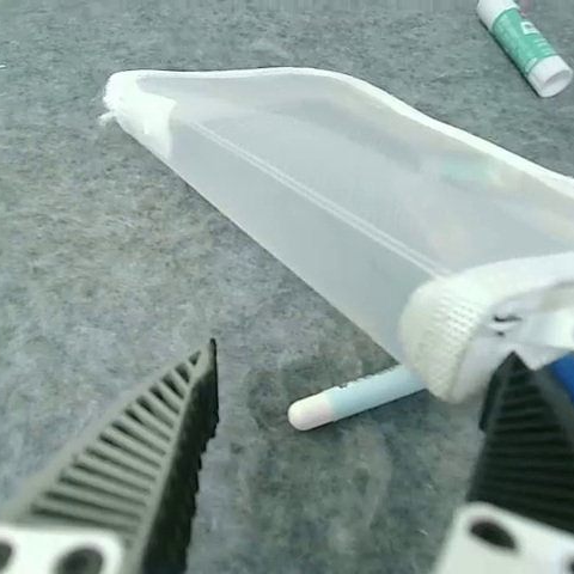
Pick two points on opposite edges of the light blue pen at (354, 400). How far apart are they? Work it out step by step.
Real span ≈ 1.1 cm
Edges: (349, 383), (359, 412)
Span in pixels = √((359 − 349)² + (412 − 383)²) = 31 px
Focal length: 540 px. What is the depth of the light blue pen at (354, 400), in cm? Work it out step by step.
Depth = focal length × real span / span in pixels = 540 × 1.1 / 31 = 19.2 cm
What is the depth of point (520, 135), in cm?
27.4
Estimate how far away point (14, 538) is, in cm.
7.3
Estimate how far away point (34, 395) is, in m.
0.198
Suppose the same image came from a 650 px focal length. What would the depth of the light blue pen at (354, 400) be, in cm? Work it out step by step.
Depth = focal length × real span / span in pixels = 650 × 1.1 / 31 = 23.1 cm
